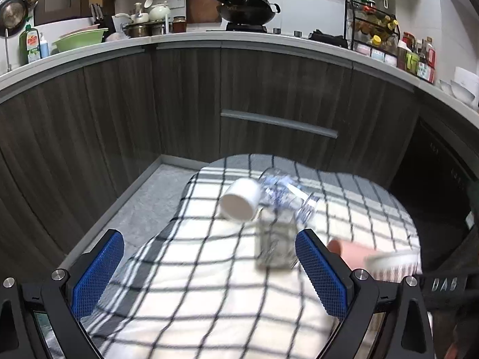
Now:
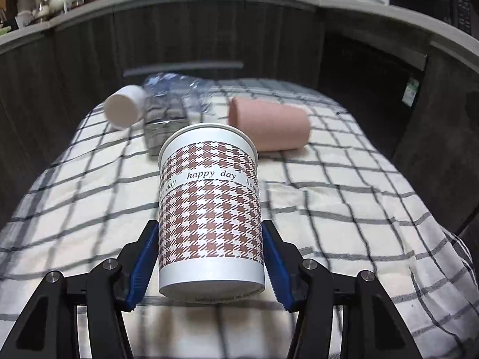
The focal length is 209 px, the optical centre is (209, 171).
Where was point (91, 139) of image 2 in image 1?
[200, 221]
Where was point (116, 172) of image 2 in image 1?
[227, 274]
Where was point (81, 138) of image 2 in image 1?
[188, 214]
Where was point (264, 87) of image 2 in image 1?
[358, 192]
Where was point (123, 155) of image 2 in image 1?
[233, 257]
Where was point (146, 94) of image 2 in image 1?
[261, 193]
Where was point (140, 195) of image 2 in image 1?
[245, 304]
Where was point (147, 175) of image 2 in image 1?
[254, 285]
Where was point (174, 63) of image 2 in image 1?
[275, 118]
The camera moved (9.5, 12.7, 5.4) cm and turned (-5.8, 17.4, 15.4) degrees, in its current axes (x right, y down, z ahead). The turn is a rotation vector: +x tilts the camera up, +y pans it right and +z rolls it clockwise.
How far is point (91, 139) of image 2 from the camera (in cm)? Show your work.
In image 1: (200, 221)
Lens distortion: too large to triangulate
Estimated depth ≈ 31.9 cm
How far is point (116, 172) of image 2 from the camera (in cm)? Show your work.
In image 1: (227, 274)
Lens distortion: too large to triangulate
Estimated depth ≈ 25.5 cm
